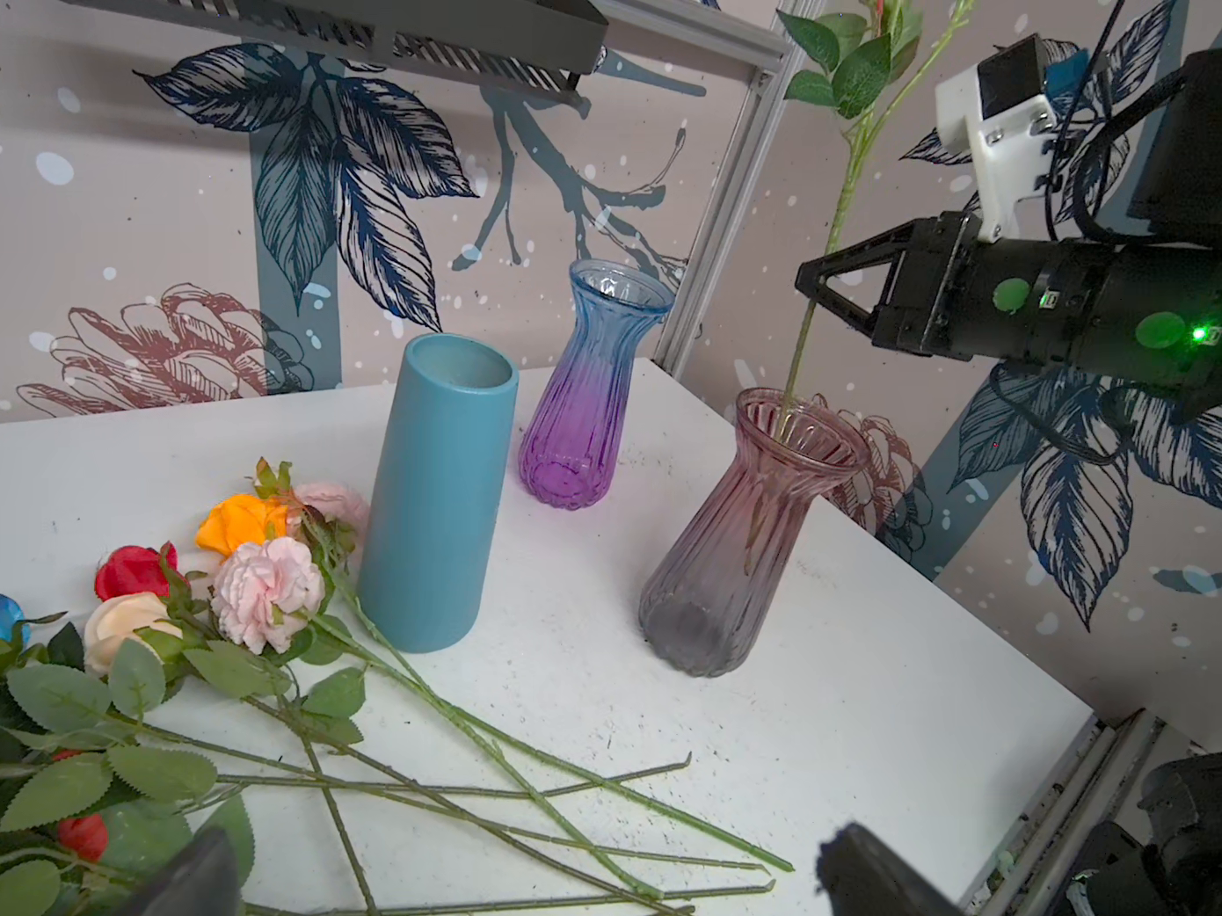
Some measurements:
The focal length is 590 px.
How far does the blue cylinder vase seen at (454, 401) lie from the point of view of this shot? 34.6 cm.
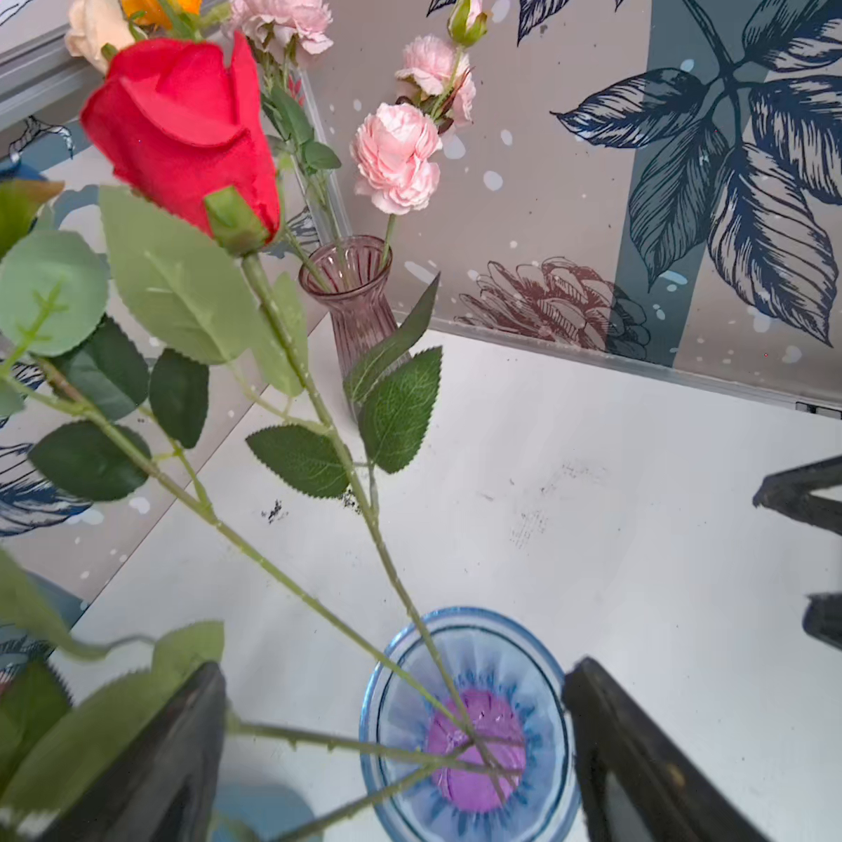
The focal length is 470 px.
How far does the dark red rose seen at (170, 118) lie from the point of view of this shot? 12.3 cm.
